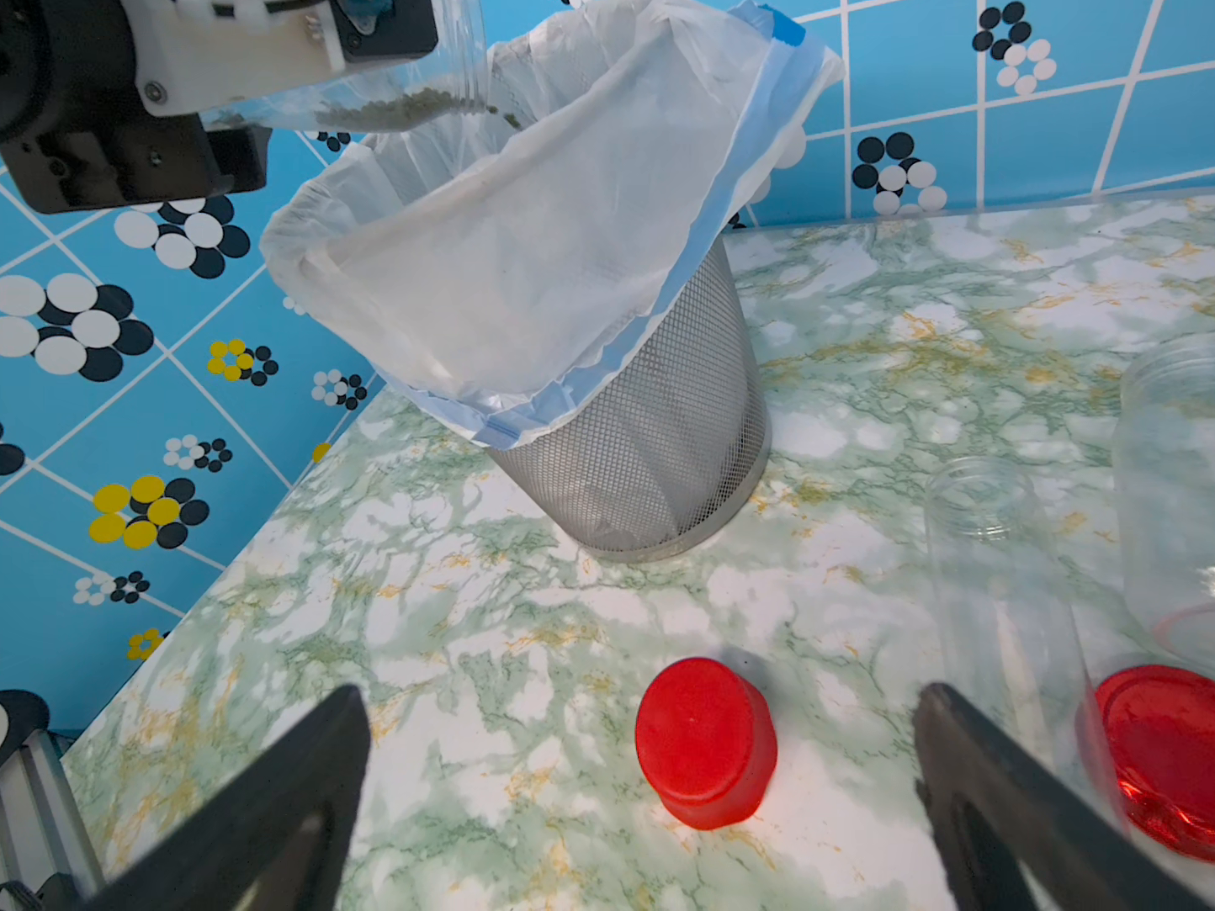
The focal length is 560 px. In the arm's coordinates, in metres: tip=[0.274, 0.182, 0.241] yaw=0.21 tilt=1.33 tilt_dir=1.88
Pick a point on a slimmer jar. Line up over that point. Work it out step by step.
Slimmer jar: pixel (1001, 600)
Spot straight below the gripper: below the image
Offset right in the image ≈ 0.117 m
Offset up in the image ≈ 0.121 m
Image right, in the arm's axes = (cos(yaw), sin(yaw)) = (cos(0.21), sin(0.21)) = (0.978, 0.208)
Image up, in the arm's axes = (-sin(yaw), cos(yaw)) = (-0.208, 0.978)
Move = offset right × image right + offset up × image up = 0.117 × (0.978, 0.208) + 0.121 × (-0.208, 0.978) = (0.089, 0.143) m
Target = tip + move = (0.274, 0.182) + (0.089, 0.143) = (0.363, 0.325) m
Length of the move = √(0.089² + 0.143²) = 0.168 m
Already lined up (within 0.02 m)? 0.168 ≥ 0.02, so no
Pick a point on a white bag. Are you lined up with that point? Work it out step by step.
White bag: pixel (529, 250)
Spot straight below the gripper: below the image
Offset right in the image ≈ -0.039 m
Offset up in the image ≈ 0.160 m
Image right, in the arm's axes = (cos(yaw), sin(yaw)) = (cos(0.21), sin(0.21)) = (0.978, 0.208)
Image up, in the arm's axes = (-sin(yaw), cos(yaw)) = (-0.208, 0.978)
Move = offset right × image right + offset up × image up = -0.039 × (0.978, 0.208) + 0.160 × (-0.208, 0.978) = (-0.071, 0.148) m
Target = tip + move = (0.274, 0.182) + (-0.071, 0.148) = (0.203, 0.330) m
Length of the move = √((-0.071)² + 0.148²) = 0.164 m
Lined up (within 0.02 m)? 0.164 ≥ 0.02, so no
